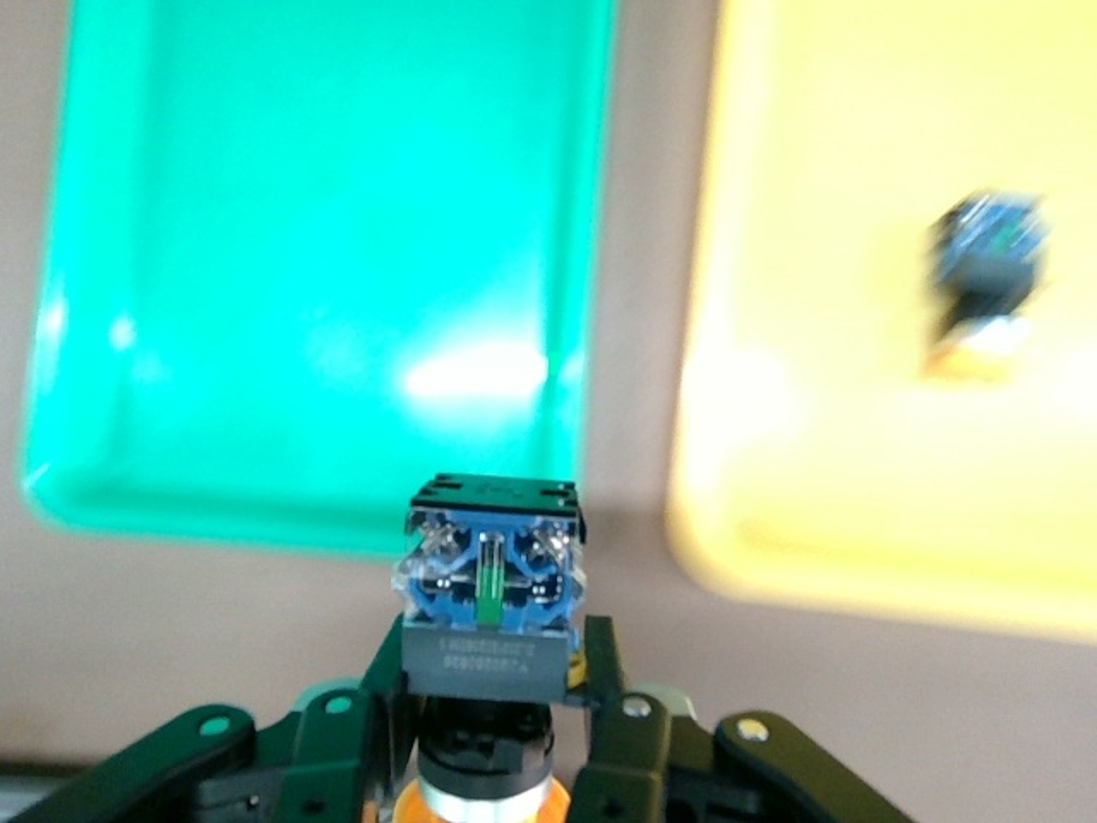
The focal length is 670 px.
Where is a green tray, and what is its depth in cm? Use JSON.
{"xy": [326, 218], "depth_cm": 32.3}
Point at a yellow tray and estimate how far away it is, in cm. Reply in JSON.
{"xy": [851, 480], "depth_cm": 31.3}
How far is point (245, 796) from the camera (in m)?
0.10
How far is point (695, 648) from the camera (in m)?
0.31
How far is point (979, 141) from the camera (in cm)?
31.7
